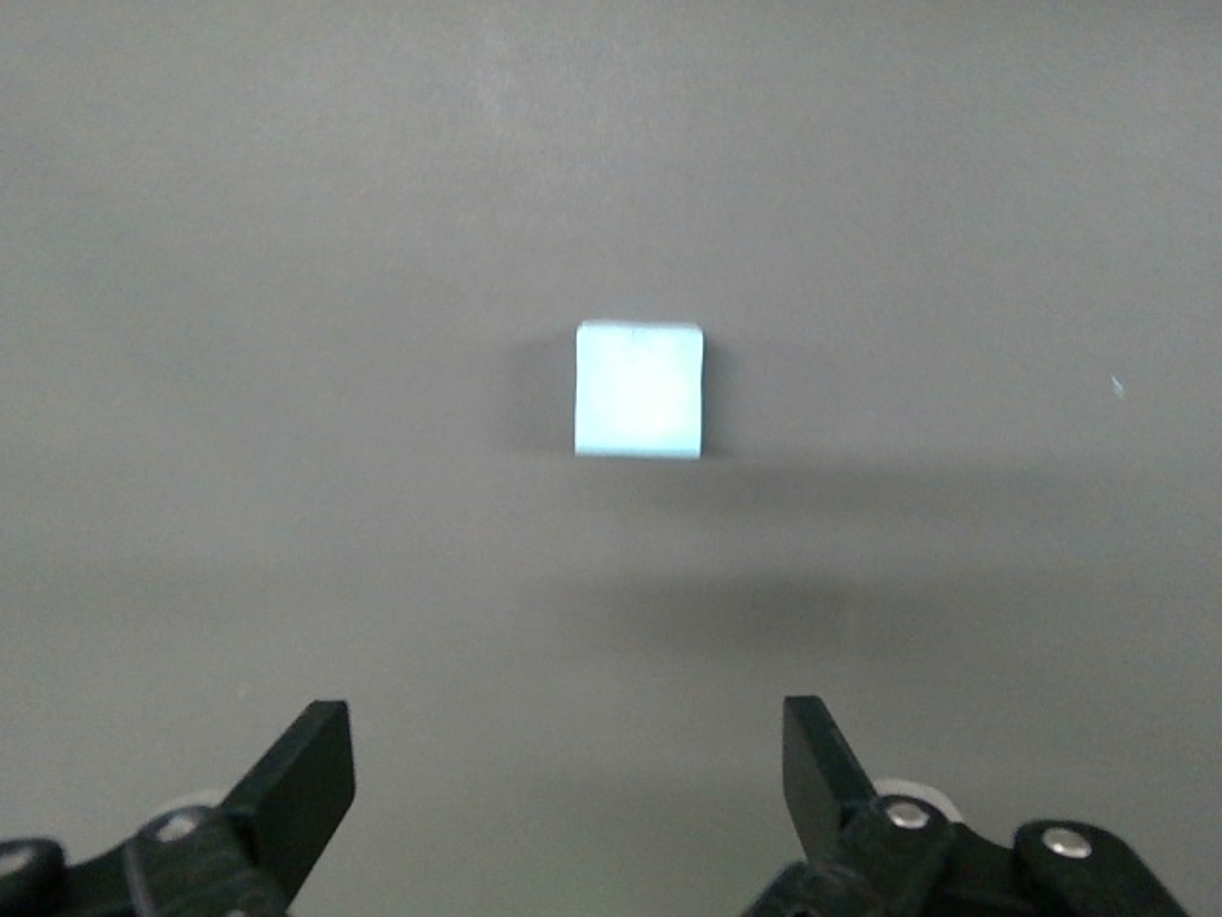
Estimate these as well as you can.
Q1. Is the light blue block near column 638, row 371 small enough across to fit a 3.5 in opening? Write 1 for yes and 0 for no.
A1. 1

